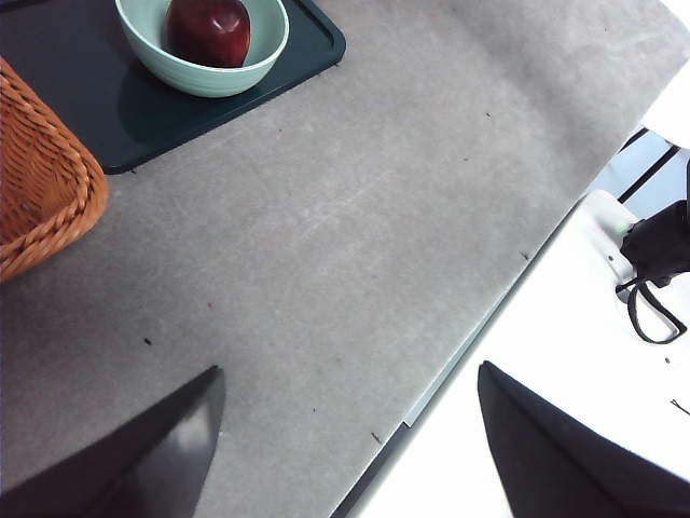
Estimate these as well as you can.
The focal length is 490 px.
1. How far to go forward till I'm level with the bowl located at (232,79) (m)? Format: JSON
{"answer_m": 0.263}
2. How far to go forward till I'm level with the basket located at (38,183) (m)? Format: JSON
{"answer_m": 0.179}
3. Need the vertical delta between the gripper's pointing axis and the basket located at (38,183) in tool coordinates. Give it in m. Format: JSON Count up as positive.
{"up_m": 0.012}
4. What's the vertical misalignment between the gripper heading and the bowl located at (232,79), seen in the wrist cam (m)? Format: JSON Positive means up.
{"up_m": 0.069}
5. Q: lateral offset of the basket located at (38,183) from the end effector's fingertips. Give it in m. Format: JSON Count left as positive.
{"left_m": 0.184}
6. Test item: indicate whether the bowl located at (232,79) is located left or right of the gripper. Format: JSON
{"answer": "left"}
